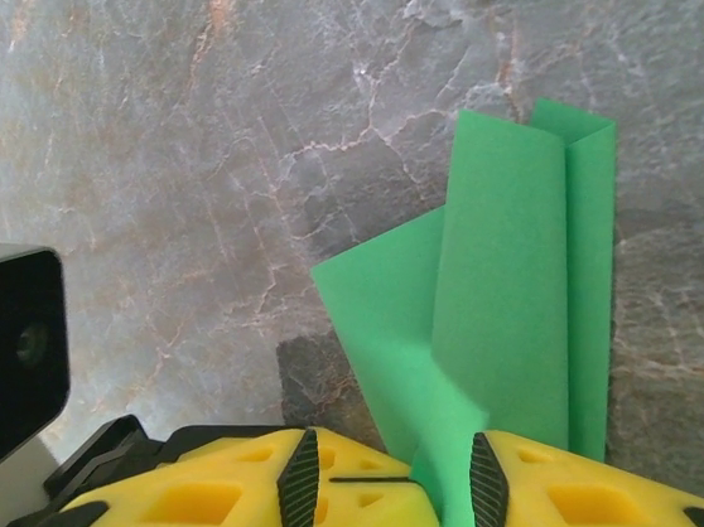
Q: Horizontal alignment with the green sheet at <471, 313> requires moving which way, left or right?
A: right
Q: Along the viewing direction, how far away is the green sheet at <471, 313> (centimeters)?
A: ~9.3 centimeters
Q: Homework: given the wrist camera view, must the robot's hand move up or down to point directly at the green sheet at <471, 313>?
A: up
